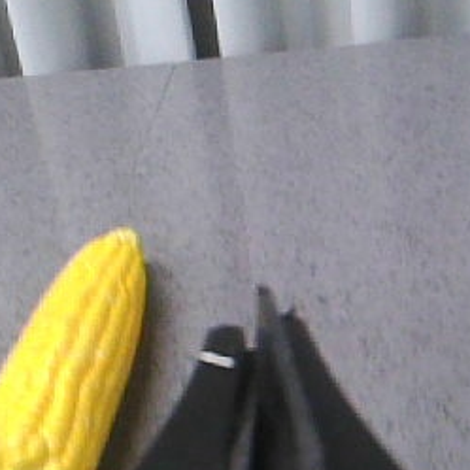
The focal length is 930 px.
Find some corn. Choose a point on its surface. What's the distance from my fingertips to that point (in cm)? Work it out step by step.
Where the fingertips would meet: pixel (266, 393), depth ≈ 11.7 cm
Corn: pixel (59, 380), depth ≈ 34.5 cm
Forward = object depth - fingertip depth = 34.5 - 11.7 = 22.8 cm
Right of the fingertips ≈ -7.1 cm
Down from the fingertips ≈ 5.8 cm
Total distance = √(forward² + right² + down²) = √(22.8² + (-7.1)² + 5.8²) = 24.6 cm
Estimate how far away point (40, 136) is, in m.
0.68
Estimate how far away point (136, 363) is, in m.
0.43
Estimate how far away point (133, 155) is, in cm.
63.5
